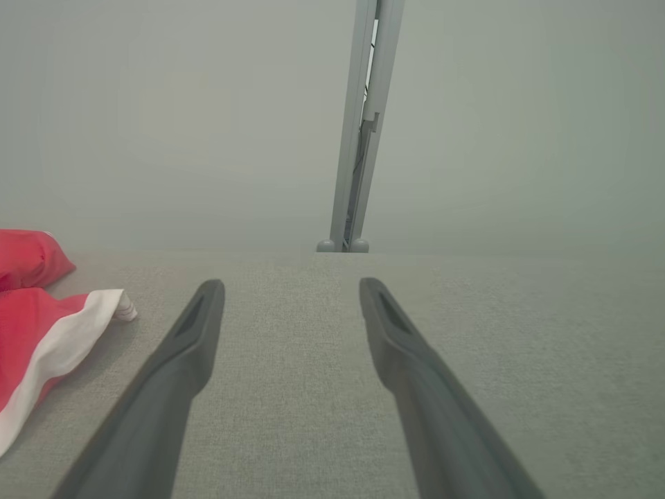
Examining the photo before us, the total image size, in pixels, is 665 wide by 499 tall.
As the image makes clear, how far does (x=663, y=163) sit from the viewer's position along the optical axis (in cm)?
74.8

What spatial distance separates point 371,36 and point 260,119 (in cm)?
23.0

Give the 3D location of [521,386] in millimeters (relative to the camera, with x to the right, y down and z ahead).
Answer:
(150, 109, 278)

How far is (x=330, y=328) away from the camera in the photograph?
313mm

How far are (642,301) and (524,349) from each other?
0.232 meters

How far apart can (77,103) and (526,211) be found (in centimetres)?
91.3

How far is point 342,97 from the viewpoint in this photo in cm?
61.8

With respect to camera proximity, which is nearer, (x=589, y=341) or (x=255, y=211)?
(x=589, y=341)

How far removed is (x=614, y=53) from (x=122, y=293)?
853 mm

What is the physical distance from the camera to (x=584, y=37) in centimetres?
61.7

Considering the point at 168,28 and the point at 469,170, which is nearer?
the point at 168,28

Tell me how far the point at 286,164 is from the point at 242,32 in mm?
228

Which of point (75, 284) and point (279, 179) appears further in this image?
point (279, 179)

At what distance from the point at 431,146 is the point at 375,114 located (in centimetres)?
13.0

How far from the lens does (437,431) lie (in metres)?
0.061

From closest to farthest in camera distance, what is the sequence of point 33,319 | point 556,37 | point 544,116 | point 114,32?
point 33,319 → point 114,32 → point 556,37 → point 544,116

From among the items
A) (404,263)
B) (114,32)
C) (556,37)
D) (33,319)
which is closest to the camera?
(33,319)

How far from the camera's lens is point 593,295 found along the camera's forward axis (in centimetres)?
42.9

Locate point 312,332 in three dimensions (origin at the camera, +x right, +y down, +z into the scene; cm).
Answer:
(-1.9, 7.6, 30.6)

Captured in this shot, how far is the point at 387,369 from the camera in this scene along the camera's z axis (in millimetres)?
81

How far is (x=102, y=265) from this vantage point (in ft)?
1.265

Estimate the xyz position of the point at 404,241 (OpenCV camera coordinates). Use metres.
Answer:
(0.160, -0.016, 0.794)

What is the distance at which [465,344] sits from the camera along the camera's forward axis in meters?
0.314
